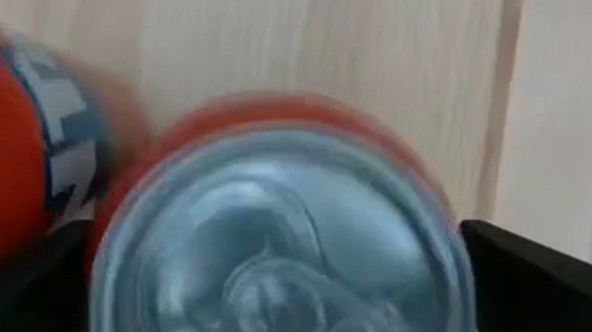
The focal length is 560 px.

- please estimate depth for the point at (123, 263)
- 7.9 cm.
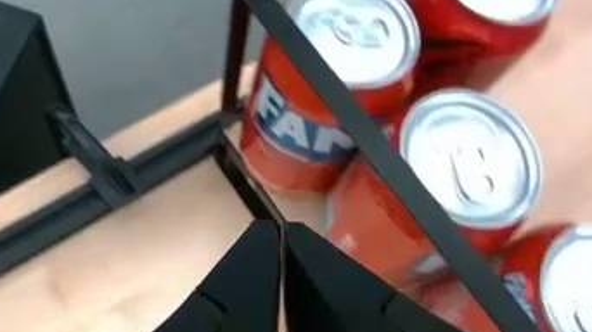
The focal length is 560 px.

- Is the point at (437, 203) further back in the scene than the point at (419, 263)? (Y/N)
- N.
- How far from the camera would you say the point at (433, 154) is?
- 21.4 cm.
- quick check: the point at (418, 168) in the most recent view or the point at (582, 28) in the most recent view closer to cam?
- The point at (418, 168) in the most recent view.
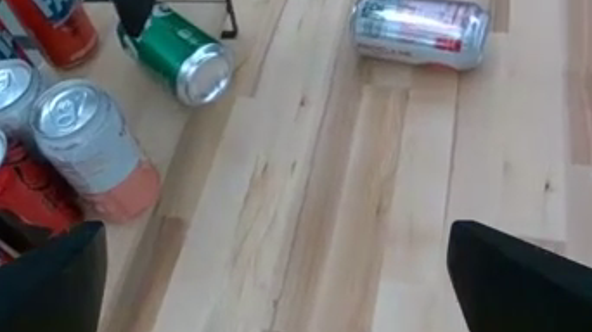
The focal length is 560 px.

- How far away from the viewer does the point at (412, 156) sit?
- 52.7 cm.
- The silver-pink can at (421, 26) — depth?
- 53.8 cm.
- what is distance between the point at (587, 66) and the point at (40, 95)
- 48.9 cm.
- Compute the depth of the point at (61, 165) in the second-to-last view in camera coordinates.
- 33.7 cm.
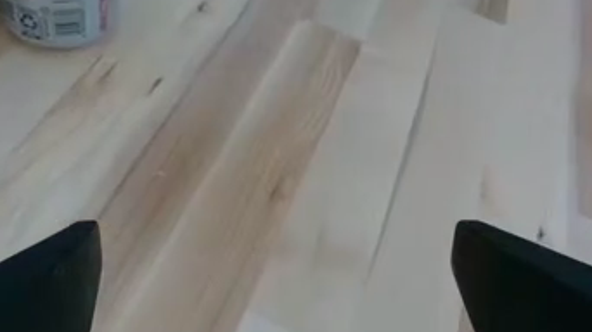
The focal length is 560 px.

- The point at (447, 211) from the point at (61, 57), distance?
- 22.1 cm.
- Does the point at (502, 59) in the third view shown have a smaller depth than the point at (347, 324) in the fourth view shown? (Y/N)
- N.
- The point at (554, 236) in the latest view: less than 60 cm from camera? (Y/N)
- Y.
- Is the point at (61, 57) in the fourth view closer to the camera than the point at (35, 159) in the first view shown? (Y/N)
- N.
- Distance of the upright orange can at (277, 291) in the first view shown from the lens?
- 8.2 cm.
